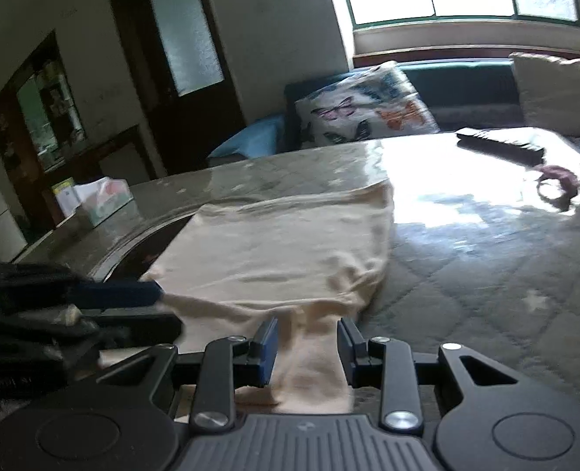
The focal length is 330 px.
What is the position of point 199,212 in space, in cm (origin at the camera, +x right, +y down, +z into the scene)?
(-13.2, -3.4, 46.3)

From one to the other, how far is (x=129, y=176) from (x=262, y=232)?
268.0cm

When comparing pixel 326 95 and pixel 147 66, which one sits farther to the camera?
pixel 147 66

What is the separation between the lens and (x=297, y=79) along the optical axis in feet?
6.055

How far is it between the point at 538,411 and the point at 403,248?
0.241 metres

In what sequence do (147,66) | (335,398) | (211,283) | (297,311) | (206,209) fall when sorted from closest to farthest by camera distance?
(335,398), (297,311), (211,283), (206,209), (147,66)

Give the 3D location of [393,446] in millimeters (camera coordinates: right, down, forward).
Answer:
(18, 37, 46)

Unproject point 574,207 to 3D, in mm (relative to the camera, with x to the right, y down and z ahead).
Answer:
(304, -33, 249)

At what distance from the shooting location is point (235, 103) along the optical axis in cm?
209.6

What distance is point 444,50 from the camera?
1681 millimetres

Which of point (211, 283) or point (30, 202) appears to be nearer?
point (211, 283)

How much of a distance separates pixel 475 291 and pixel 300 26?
194.1 centimetres

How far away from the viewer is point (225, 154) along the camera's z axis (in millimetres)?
1369

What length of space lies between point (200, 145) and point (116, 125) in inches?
31.29

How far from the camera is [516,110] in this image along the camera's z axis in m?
1.364

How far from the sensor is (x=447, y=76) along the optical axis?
1.448m

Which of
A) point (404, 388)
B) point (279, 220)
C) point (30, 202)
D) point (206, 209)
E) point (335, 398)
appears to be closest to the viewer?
point (404, 388)

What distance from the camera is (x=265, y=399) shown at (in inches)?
6.55

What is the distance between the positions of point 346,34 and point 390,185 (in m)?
1.905

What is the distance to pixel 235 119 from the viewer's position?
87.64 inches

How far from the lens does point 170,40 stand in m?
2.197

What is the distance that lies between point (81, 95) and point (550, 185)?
3225 millimetres
